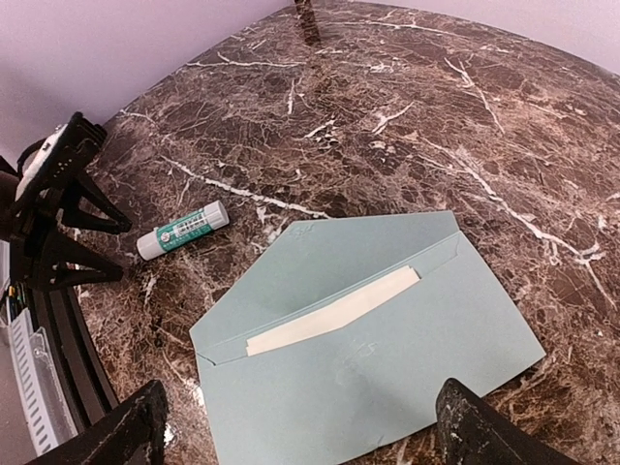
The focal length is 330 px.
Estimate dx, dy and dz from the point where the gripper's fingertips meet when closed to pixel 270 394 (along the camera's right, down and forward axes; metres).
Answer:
(-0.020, 0.053, 0.105)

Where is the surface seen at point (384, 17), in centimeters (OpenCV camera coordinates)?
(15.0, -39.0, 50.1)

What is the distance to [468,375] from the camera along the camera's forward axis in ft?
0.557

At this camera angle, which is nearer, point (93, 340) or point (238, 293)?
point (238, 293)

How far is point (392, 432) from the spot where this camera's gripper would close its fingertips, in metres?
0.110

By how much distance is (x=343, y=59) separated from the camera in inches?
16.94

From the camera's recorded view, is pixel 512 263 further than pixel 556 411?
Yes

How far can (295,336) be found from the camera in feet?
0.711

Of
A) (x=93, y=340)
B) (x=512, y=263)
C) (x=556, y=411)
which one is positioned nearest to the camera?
(x=556, y=411)

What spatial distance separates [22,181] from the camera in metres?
0.189

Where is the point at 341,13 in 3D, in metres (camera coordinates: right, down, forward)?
(0.080, -0.438, 0.557)

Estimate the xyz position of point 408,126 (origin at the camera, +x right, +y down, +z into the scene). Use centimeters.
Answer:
(11.0, -11.0, 31.7)

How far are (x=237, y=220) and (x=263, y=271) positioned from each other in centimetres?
8.3

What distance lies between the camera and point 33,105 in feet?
1.458

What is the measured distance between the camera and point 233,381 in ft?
0.686

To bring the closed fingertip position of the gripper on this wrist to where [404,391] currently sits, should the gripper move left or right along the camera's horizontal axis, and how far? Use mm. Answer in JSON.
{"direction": "right", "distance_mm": 62}

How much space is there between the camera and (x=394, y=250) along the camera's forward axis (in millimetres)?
229

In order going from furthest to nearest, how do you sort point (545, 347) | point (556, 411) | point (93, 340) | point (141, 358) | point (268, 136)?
point (268, 136)
point (93, 340)
point (141, 358)
point (545, 347)
point (556, 411)

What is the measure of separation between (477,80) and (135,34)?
60.9cm

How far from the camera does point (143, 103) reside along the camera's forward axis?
0.529 metres

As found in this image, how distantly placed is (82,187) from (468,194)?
336 millimetres

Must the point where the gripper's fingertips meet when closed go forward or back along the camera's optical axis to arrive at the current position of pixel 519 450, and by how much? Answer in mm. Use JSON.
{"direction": "back", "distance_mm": 42}

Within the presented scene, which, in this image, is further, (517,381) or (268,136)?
(268,136)

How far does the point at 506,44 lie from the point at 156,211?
53.8cm

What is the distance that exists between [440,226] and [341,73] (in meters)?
0.279

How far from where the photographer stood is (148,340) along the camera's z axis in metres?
0.249

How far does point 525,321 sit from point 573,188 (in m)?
0.148
